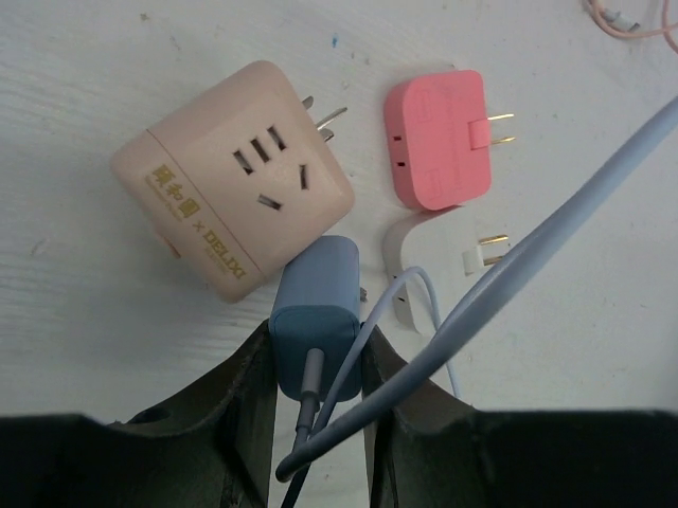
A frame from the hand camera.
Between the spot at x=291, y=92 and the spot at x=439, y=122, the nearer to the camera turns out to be the spot at x=291, y=92.
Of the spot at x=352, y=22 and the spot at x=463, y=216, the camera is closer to the spot at x=352, y=22.
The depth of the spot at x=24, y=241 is one hundred forty-five millimetres.
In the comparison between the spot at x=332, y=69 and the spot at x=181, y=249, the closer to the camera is the spot at x=181, y=249.
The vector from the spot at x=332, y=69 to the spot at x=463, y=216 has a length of one hundred millimetres.
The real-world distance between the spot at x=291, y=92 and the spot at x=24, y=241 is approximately one hundred nine millimetres.
